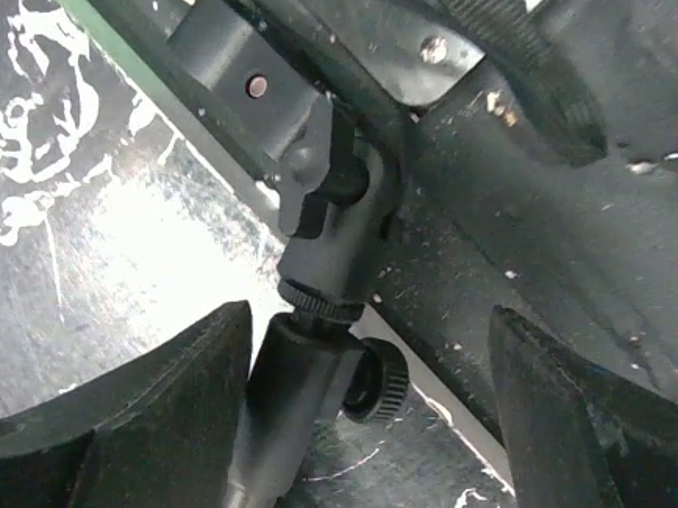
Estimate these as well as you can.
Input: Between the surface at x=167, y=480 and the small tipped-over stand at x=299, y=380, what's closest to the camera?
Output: the surface at x=167, y=480
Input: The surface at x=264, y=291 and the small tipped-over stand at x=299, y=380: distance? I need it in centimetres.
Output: 4.5 centimetres
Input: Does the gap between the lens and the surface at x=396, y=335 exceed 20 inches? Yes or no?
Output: no
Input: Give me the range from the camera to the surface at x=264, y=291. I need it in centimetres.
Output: 17.2 centimetres
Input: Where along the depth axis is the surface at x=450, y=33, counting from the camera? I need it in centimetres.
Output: 14.3 centimetres
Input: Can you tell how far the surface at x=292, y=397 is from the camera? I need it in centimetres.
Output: 13.3 centimetres
